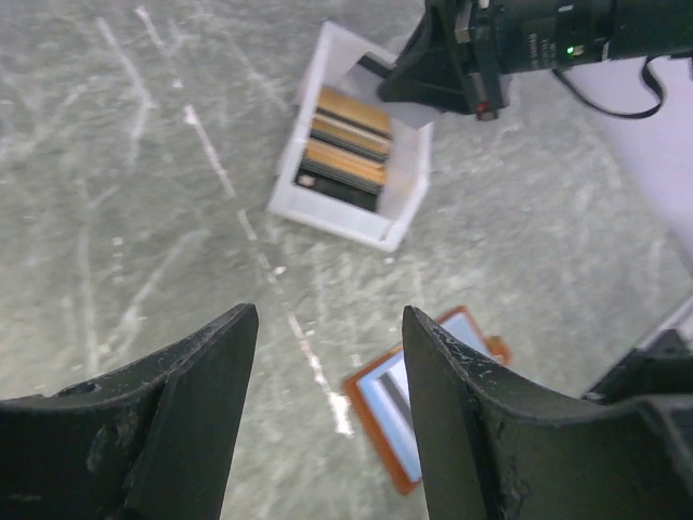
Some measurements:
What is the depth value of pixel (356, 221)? about 37.3 cm
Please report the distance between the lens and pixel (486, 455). about 6.1 cm
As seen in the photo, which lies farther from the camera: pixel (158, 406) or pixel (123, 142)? pixel (123, 142)
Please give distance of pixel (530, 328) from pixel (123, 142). about 43.9 cm
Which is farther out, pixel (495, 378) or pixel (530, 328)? pixel (530, 328)
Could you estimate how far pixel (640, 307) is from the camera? about 55.2 cm
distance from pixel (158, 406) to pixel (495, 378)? about 6.3 cm
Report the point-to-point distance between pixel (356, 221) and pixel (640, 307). about 42.9 cm
